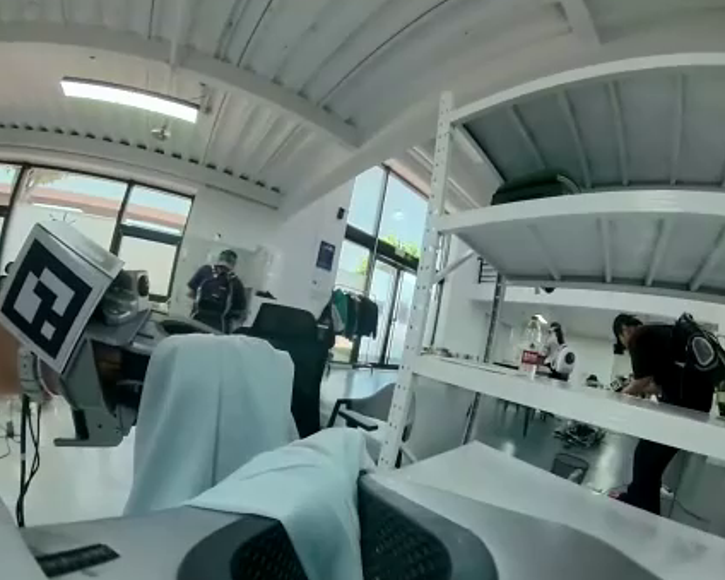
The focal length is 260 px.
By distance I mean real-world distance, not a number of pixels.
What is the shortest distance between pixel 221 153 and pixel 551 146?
3.290 m

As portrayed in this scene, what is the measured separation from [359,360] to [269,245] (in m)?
2.797

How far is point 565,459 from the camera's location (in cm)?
111.0

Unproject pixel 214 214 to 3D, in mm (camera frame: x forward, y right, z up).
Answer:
(3275, -2006, 1100)

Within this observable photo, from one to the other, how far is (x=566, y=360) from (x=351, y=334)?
3.527 metres

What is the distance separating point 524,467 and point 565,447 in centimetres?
217.2

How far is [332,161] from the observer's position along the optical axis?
266.8 cm

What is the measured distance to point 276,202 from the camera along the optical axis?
370.1 cm

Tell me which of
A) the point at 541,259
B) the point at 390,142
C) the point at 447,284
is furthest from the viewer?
the point at 447,284

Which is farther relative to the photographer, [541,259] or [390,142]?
[390,142]

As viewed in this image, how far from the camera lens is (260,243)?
3.650 metres

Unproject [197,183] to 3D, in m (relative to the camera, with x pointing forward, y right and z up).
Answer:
(3.112, -2.193, 1.523)

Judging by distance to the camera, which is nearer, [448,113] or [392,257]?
[448,113]

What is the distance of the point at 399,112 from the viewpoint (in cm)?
195.0

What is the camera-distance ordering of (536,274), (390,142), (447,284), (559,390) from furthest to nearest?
(447,284), (390,142), (536,274), (559,390)

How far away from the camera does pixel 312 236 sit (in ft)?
13.662

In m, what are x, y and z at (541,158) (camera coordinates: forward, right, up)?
(0.890, 0.696, 0.544)

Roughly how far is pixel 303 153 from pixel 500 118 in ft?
8.143

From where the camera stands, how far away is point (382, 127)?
6.817 feet

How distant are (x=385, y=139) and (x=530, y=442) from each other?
322.1cm

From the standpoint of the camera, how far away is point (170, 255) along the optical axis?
10.049 feet

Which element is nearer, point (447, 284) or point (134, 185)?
point (134, 185)

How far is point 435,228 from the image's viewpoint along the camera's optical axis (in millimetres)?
768
